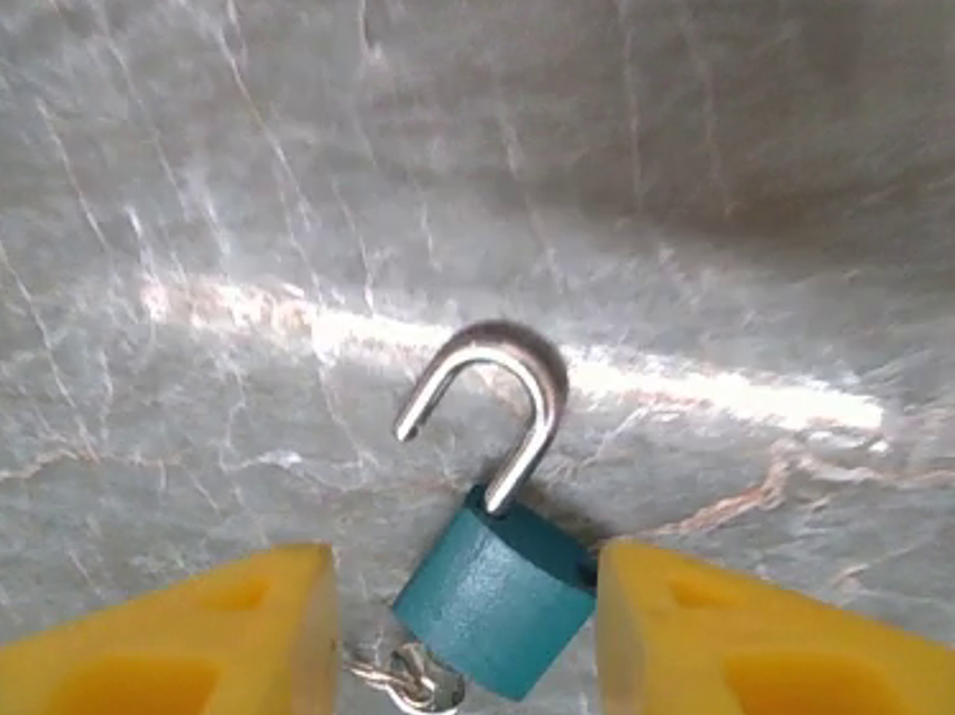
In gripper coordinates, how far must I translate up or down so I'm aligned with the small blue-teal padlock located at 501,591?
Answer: down: 3.9 centimeters
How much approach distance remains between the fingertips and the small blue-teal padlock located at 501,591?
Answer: 3.7 centimeters
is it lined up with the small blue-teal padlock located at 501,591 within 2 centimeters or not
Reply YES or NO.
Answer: NO
